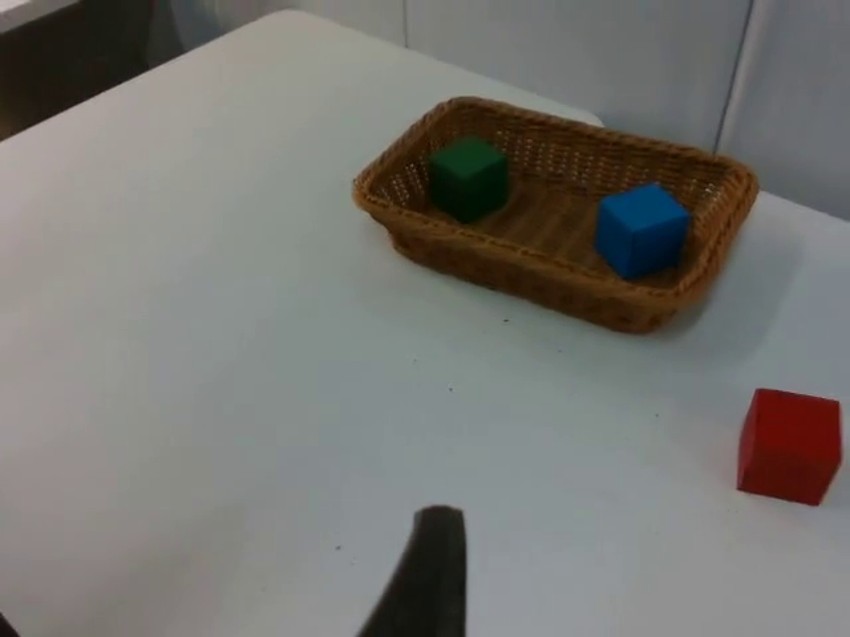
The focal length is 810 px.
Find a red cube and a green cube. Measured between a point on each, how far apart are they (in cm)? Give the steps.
Red cube: pixel (789, 451), depth ~ 48.0 cm
Green cube: pixel (468, 173), depth ~ 67.8 cm
Gap across the image ~ 27.2 cm
Depth gap = 67.8 - 48.0 = 19.8 cm
Straight-line distance = sqrt(gap across the image**2 + depth gap**2) = sqrt(27.2**2 + 19.8**2) = 33.6 cm
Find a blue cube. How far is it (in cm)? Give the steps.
Location: (642, 226)
Edges: (595, 245), (689, 217)
Size in pixels = sqrt((689 - 595)**2 + (245 - 217)**2) = 98 px
Physical size ~ 7.7 cm
Depth = focal length * physical size / size in pixels = 810 * 7.7 / 98 = 63.6 cm
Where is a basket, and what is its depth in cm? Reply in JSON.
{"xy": [529, 251], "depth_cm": 59.6}
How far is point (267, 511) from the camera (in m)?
0.527
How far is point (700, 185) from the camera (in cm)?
68.1
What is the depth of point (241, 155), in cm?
83.2
